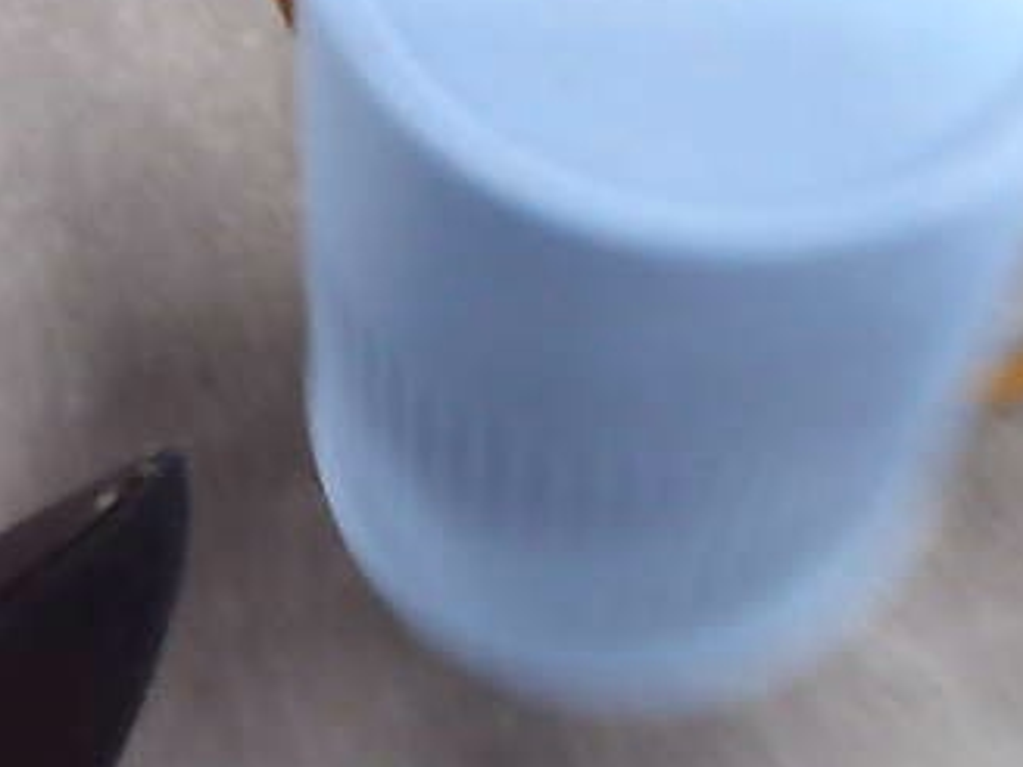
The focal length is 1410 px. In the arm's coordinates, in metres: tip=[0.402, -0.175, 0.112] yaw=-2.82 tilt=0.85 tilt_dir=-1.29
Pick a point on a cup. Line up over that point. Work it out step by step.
Cup: at (703, 126)
Spot straight below the gripper: (665, 491)
Offset right in the picture ≈ 0.001 m
Offset up in the picture ≈ 0.009 m
Picture right, in the arm's axes = (cos(yaw), sin(yaw)) = (cos(-2.82), sin(-2.82)) = (-0.949, -0.316)
Picture up, in the arm's axes = (-sin(yaw), cos(yaw)) = (0.316, -0.949)
Move = offset right × picture right + offset up × picture up = 0.001 × (-0.949, -0.316) + 0.009 × (0.316, -0.949) = (0.002, -0.009) m
New position = tip + move = (0.402, -0.175) + (0.002, -0.009) = (0.404, -0.184) m
Distance to move = √(0.002² + (-0.009)²) = 0.009 m
Lined up to begin with (within 0.02 m)? 0.009 < 0.02, so yes
